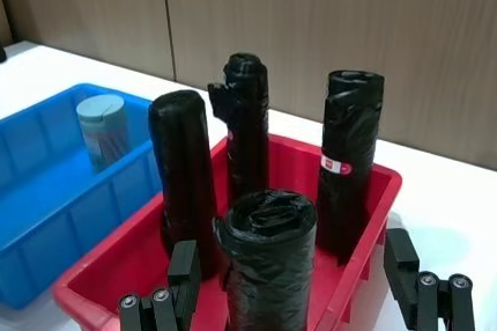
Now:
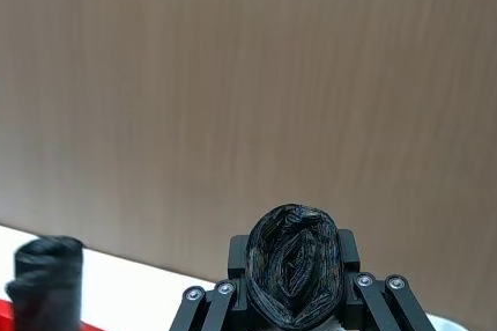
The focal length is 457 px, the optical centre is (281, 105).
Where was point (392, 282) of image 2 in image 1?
on the gripper
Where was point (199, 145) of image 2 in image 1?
[454, 15]
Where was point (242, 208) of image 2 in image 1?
[493, 81]
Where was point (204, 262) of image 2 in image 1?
[443, 137]
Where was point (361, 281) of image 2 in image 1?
on the gripper
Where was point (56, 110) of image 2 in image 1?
out of view
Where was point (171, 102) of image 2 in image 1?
out of view
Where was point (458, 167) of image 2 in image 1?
out of view
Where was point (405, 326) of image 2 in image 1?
on the gripper
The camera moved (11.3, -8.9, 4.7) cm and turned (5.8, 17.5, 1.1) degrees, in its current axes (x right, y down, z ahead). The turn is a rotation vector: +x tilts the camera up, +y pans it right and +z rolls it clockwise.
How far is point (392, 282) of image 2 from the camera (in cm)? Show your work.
In image 1: it moves with the camera, so can't triangulate
Depth ≈ 14.2 cm
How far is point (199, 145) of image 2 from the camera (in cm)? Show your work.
In image 1: (454, 15)
Lens distortion: small
Corrected for the turn = (454, 15) rotated by (-5.8, -17.5, -1.1) degrees = (304, 65)
Disparity in x = 304 - 199 = 105 px
Pixels from centre = 304 - 281 = 23 px
Depth = (focal length · move right - pixels from centre · move ahead) / disparity = (457 · 11.3 - 23 · 4.7) / 105 = (5164.1 - 108.1) / 105 = 5056 / 105 = 48.2 cm
